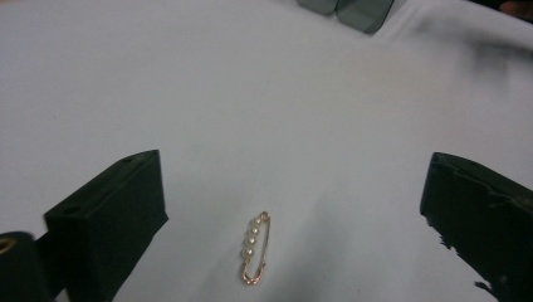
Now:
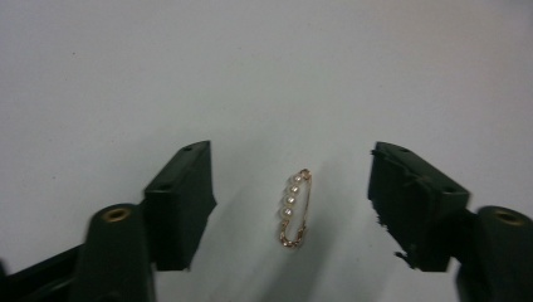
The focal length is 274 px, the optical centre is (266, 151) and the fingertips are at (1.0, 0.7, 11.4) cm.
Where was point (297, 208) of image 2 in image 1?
[257, 247]
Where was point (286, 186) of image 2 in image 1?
[247, 228]
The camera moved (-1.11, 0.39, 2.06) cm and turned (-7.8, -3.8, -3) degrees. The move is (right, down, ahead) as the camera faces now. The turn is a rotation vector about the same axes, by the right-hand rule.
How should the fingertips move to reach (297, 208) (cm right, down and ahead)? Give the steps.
In image 1: (257, 247)
Lens distortion: small
Without the rotation = (257, 247) rotated by (7.8, 3.8, 3) degrees = (271, 207)
Parallax in x = 271 - 297 = -26 px
Pixels from centre = 271 - 266 = 5 px
Depth = (focal length * move right - pixels from centre * move ahead) / parallax = (274 * (-1.11) - 5 * 2.06) / (-26) = (-304.14 - 10.3) / (-26) = -314.44 / (-26) = 12.1 cm
Right of the camera = (x - centre x) * depth / focal length = (297 - 266) * 12.1 / 274 = 1.4 cm
Down from the camera = (y - centre y) * depth / focal length = (208 - 151) * 12.1 / 274 = 2.5 cm
From the fingertips = (right, down, depth) - fingertips = (1.4, 2.5, 12.1) - (1.0, 0.7, 11.4) = (0.4, 1.8, 0.7) cm
If I closed now, would that point be between the fingertips? no
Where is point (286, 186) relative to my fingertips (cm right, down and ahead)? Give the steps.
In image 1: (247, 228)
Lens distortion: small
Without the rotation = (247, 228) rotated by (7.8, 3.8, 3) degrees = (263, 188)
Parallax in x = 263 - 286 = -23 px
Pixels from centre = 263 - 266 = -3 px
Depth = (focal length * move right - pixels from centre * move ahead) / parallax = (274 * (-1.11) - (-3) * 2.06) / (-23) = (-304.14 - (-6.18)) / (-23) = -297.96 / (-23) = 13.0 cm
Right of the camera = (x - centre x) * depth / focal length = (286 - 266) * 13.0 / 274 = 0.9 cm
Down from the camera = (y - centre y) * depth / focal length = (186 - 151) * 13.0 / 274 = 1.7 cm
From the fingertips = (right, down, depth) - fingertips = (0.9, 1.7, 13.0) - (1.0, 0.7, 11.4) = (-0.1, 1.0, 1.6) cm
If I closed now, would that point be between the fingertips? maybe
